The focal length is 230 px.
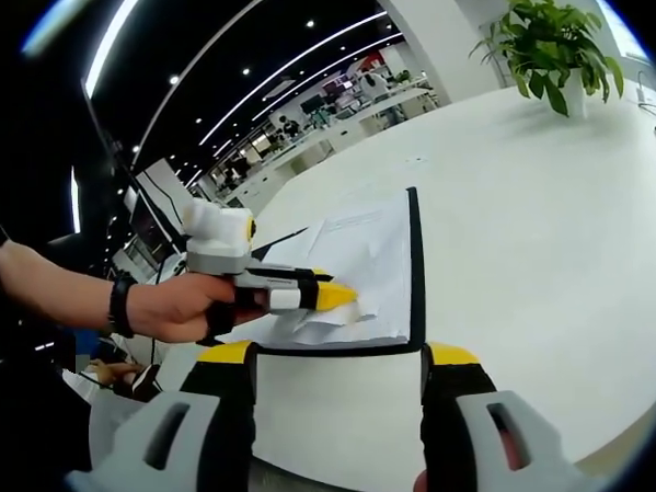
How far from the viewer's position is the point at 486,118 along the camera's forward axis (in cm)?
48.4

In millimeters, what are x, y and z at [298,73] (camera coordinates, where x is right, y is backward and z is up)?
(-839, -5026, 4701)

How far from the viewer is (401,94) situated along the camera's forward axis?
2.375 metres

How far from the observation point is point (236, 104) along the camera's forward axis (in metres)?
4.505

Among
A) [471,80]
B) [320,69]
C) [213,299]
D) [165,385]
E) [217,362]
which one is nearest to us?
[217,362]

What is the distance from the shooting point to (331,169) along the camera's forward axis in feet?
2.973

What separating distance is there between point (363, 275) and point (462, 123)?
24.02 inches

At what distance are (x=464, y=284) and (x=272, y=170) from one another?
2846mm

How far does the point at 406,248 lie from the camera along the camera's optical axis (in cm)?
28.8

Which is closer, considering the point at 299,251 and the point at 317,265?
the point at 317,265

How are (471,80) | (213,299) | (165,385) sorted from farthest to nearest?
1. (471,80)
2. (165,385)
3. (213,299)

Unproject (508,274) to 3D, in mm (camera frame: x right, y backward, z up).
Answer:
(179, -178, -28)

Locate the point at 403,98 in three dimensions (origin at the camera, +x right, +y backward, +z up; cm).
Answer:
(83.0, -209.6, 164.7)

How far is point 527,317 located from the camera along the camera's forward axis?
13.6 centimetres

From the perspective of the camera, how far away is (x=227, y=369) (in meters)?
0.070

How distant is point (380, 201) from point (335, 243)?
0.125 m

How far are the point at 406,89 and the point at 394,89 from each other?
260 mm

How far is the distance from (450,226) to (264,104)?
6425 mm

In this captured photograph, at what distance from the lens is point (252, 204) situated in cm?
294.0

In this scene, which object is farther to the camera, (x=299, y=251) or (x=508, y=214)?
(x=299, y=251)

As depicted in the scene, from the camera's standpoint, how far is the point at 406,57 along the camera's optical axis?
16.121 ft

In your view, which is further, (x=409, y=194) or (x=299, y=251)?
(x=299, y=251)

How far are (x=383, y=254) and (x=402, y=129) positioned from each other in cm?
75.4
